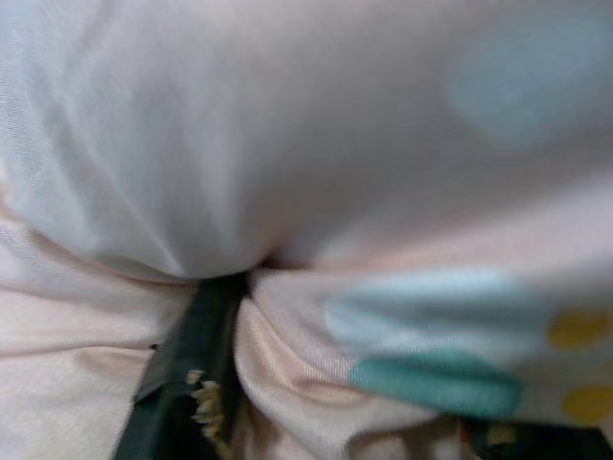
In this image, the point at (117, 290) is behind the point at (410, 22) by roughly 21mm.
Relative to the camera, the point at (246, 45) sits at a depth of 72mm.
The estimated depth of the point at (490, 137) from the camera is 74mm.
